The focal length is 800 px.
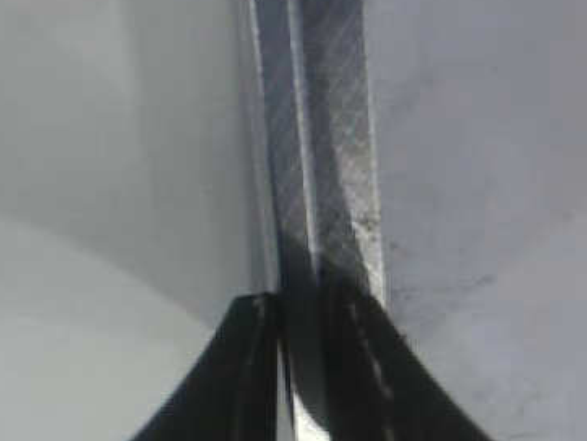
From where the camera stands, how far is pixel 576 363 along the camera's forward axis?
0.439ft

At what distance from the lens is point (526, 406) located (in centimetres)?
13.5

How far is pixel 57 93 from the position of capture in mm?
109

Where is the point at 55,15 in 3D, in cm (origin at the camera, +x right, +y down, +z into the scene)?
(-3.2, -2.7, 10.5)

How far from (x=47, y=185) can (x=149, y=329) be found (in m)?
0.03

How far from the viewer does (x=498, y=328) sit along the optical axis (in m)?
0.13

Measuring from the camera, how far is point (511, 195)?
0.394 ft

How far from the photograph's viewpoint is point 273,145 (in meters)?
0.11

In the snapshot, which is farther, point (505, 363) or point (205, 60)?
point (505, 363)

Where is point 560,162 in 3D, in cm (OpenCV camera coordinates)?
(4.0, -0.9, 11.9)

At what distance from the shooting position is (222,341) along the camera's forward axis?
102 mm

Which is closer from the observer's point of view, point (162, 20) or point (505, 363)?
point (162, 20)

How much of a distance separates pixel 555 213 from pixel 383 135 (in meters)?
0.03

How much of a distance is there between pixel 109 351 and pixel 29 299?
0.01 metres

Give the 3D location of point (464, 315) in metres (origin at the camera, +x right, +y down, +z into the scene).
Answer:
(0.026, 0.015, 0.126)

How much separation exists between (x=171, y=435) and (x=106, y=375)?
48 millimetres

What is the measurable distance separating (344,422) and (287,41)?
0.05m

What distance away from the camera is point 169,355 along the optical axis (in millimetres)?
127

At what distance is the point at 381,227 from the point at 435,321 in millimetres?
19

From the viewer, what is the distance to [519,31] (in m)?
0.11
